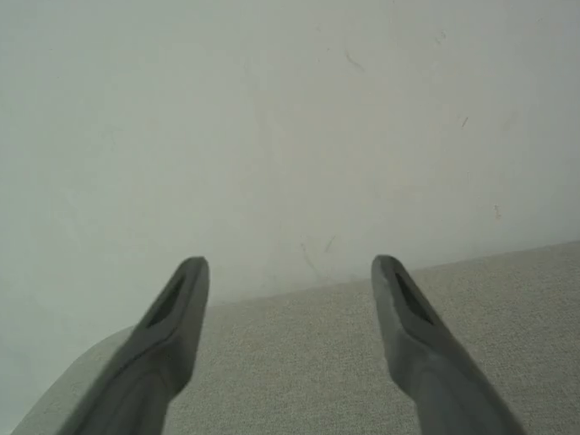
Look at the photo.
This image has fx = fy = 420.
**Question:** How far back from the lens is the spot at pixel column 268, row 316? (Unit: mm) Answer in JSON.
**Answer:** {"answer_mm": 440}

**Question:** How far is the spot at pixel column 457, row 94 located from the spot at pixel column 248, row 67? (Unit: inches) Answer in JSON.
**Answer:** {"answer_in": 8.9}

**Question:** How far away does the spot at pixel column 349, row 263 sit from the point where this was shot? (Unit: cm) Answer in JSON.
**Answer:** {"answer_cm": 53.3}

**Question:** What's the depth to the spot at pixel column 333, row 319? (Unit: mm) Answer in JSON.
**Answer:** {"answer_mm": 390}

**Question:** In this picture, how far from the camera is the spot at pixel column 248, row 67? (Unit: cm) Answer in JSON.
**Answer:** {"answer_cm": 44.4}

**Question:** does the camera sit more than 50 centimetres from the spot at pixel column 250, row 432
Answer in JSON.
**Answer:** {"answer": false}

